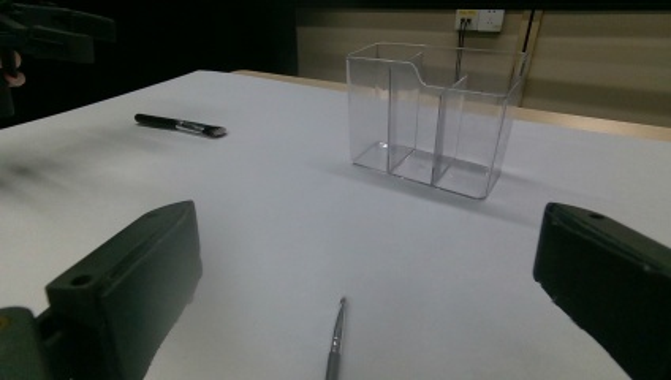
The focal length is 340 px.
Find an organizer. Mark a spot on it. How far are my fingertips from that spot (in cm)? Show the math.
Where the fingertips would meet: at (361, 215), depth ≈ 11.2 cm
Organizer: at (432, 92), depth ≈ 24.8 cm
Forward = object depth - fingertip depth = 24.8 - 11.2 = 13.6 cm
Right of the fingertips ≈ 6.2 cm
Down from the fingertips ≈ -7.9 cm
Total distance = sqrt(forward^2 + right^2 + down^2) = sqrt(13.6^2 + 6.2^2 + (-7.9)^2) = 16.9 cm
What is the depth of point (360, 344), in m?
0.18
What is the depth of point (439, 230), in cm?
24.6
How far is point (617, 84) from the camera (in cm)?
121.0
